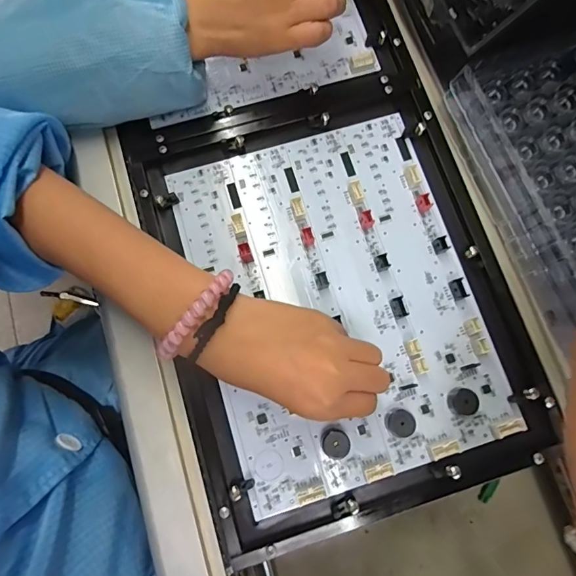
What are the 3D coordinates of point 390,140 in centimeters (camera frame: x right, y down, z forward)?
(9.4, -13.5, 38.8)

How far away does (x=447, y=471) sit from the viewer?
324mm

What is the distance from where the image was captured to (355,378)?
0.900ft

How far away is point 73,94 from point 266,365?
263 millimetres

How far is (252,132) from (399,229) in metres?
0.156

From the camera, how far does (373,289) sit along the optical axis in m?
0.359

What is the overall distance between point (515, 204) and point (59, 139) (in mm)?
375

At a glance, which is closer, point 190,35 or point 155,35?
point 155,35

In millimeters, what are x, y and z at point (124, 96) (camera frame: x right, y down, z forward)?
(-129, -152, 338)

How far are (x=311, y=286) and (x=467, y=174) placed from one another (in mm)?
170

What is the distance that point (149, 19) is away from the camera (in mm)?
304

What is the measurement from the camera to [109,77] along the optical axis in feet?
1.060

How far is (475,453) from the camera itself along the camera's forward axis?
0.332 m

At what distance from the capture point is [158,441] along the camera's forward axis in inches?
13.17

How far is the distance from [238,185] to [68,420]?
24.6 centimetres

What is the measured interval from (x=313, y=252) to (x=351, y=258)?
3.3 cm

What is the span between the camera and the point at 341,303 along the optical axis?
356mm

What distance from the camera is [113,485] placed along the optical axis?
13.29 inches

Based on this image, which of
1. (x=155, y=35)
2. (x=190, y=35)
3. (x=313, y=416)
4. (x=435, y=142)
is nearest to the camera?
(x=313, y=416)

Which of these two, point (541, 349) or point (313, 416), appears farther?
point (541, 349)

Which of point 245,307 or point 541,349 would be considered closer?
point 245,307

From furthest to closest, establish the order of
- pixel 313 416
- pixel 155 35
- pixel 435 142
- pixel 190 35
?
pixel 435 142 > pixel 190 35 > pixel 155 35 > pixel 313 416

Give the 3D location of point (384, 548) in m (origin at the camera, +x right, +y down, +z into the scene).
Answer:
(0.093, 0.252, 0.415)
